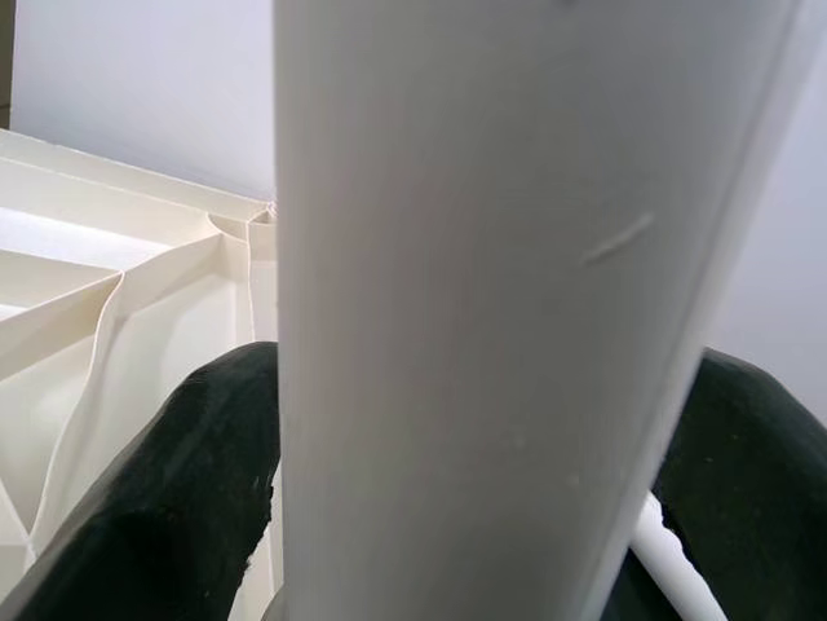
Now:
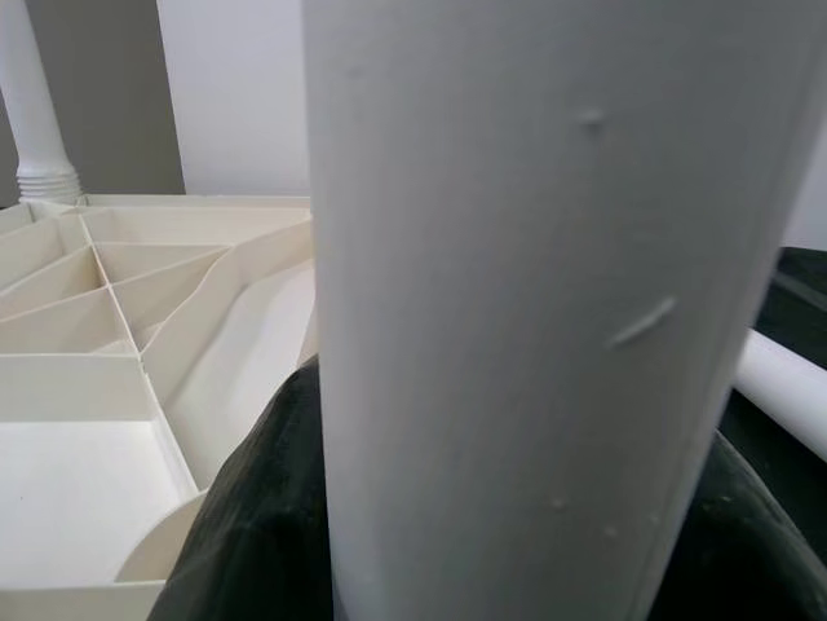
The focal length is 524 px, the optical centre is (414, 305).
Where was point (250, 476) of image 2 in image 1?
on the gripper
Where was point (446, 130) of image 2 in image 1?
out of view
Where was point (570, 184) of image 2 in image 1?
out of view
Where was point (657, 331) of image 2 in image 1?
moved
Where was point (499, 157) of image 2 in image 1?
out of view
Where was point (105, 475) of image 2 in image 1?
out of view
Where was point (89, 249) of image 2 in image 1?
out of view
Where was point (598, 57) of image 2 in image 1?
out of view
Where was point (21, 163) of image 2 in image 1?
out of view
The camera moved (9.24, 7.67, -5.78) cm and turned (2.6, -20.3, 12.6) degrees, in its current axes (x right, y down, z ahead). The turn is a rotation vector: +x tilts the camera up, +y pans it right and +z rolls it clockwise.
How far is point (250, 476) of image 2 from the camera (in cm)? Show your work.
Match in image 1: it moves with the camera, so can't triangulate
Estimated depth ≈ 6.2 cm
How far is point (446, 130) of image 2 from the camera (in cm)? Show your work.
Match in image 1: out of view, so can't triangulate
Estimated depth ≈ 4.8 cm
